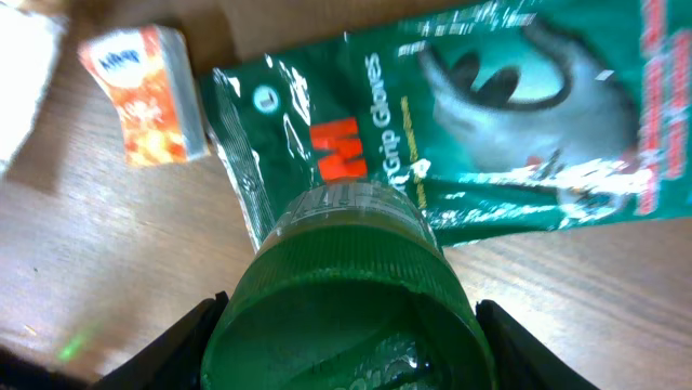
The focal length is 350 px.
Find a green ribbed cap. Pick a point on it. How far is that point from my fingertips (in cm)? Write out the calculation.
Where the fingertips would meet: at (342, 322), depth ~ 9.5 cm
Green ribbed cap: at (347, 286), depth ~ 6.9 cm
Forward = object depth - fingertip depth = 6.9 - 9.5 = -2.6 cm
Right of the fingertips ~ 0.1 cm
Down from the fingertips ~ -1.7 cm
Distance = sqrt(forward**2 + right**2 + down**2) = sqrt((-2.6)**2 + 0.1**2 + (-1.7)**2) = 3.1 cm
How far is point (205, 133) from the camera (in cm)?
22.3
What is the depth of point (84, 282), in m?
0.312
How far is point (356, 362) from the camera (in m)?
0.079
